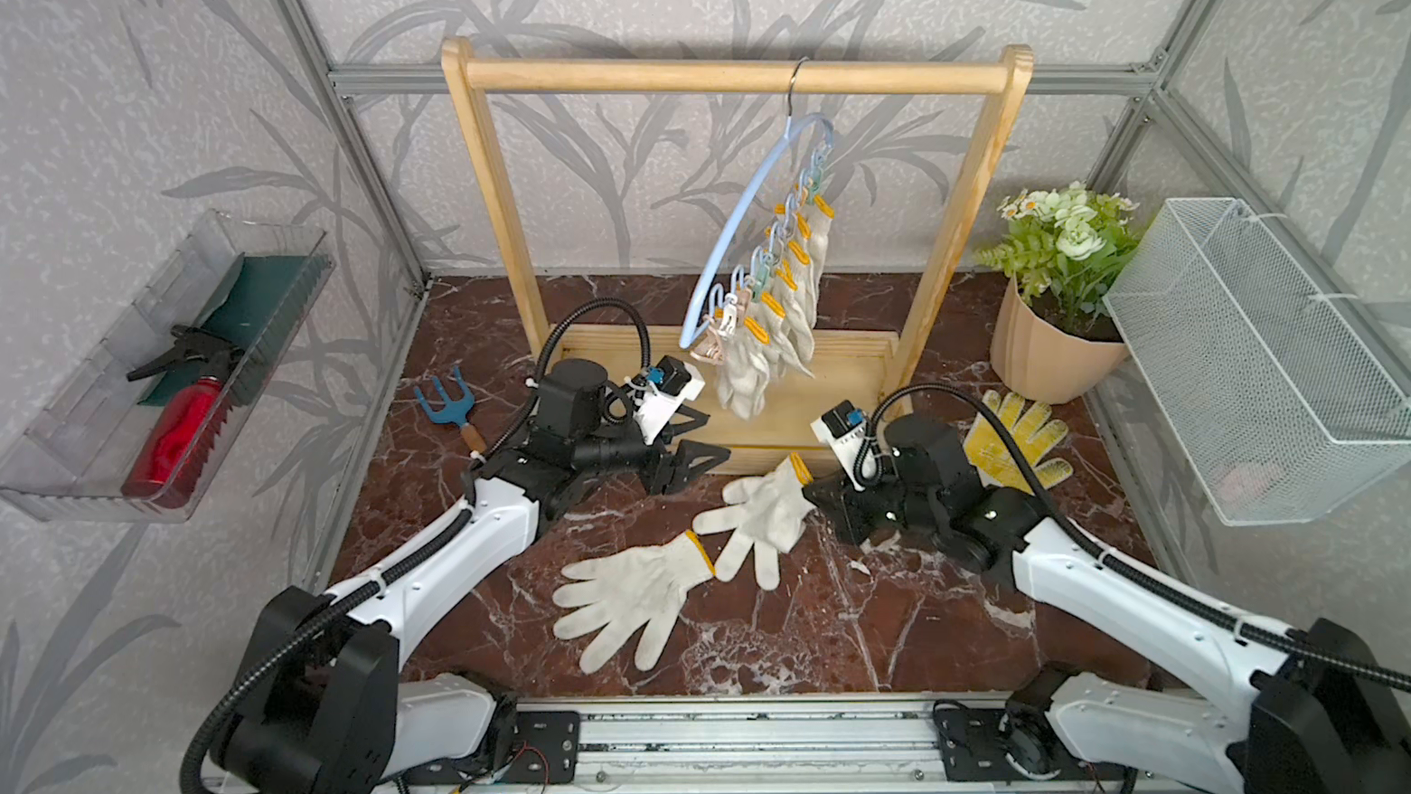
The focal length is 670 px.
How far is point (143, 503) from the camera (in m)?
0.546
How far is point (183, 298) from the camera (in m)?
0.726
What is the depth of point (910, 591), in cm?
86.4
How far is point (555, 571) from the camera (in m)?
0.884
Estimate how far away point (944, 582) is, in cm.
87.2
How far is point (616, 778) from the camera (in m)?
0.743
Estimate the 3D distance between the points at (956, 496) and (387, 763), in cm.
50.8
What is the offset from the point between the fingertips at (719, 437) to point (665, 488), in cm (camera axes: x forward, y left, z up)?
-5.4, 6.0, -4.8
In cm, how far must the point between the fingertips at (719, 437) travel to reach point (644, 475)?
10.4
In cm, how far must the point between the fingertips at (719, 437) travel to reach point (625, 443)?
12.7
